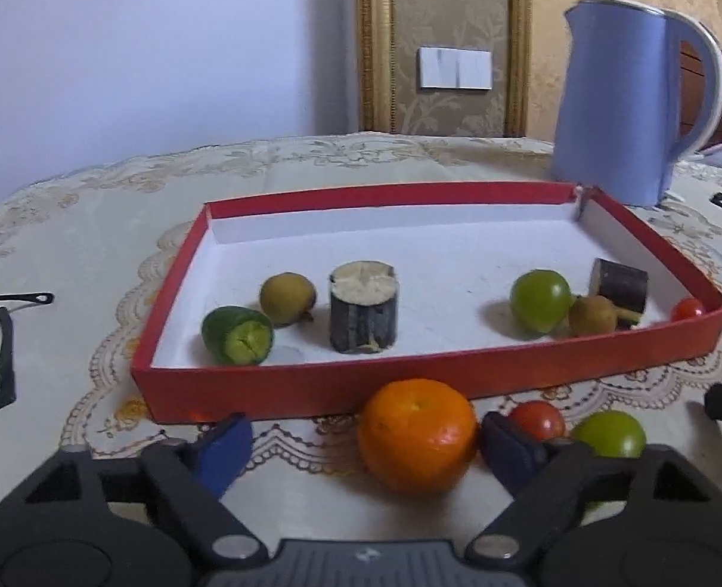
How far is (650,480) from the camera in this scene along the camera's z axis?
0.070m

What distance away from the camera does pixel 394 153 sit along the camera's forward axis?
1.811ft

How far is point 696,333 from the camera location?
188mm

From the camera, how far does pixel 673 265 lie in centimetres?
24.5

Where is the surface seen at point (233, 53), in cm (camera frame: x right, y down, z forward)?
(-26.1, -49.3, 79.1)

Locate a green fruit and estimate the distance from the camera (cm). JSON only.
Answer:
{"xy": [609, 434], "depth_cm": 13.3}

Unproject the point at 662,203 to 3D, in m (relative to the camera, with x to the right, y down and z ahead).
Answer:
(0.355, -0.110, 0.431)

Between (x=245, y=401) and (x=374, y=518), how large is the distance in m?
0.069

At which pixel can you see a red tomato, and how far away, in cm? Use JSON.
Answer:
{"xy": [538, 419], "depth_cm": 14.9}

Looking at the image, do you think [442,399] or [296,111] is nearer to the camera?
[442,399]

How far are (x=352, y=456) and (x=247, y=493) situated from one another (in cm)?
4.4

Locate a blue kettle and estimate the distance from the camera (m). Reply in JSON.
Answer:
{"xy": [630, 102], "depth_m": 0.368}

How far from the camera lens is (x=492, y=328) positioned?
9.12 inches

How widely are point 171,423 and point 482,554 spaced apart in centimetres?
15.9

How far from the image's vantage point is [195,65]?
78.0 centimetres

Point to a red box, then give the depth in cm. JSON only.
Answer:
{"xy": [439, 367], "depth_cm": 16.9}

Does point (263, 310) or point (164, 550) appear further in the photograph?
point (263, 310)

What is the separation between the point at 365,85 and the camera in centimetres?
81.1

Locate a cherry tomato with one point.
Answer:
(688, 309)

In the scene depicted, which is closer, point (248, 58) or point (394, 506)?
point (394, 506)

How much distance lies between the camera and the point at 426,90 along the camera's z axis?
33.81 inches

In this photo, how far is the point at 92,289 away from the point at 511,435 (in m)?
0.293
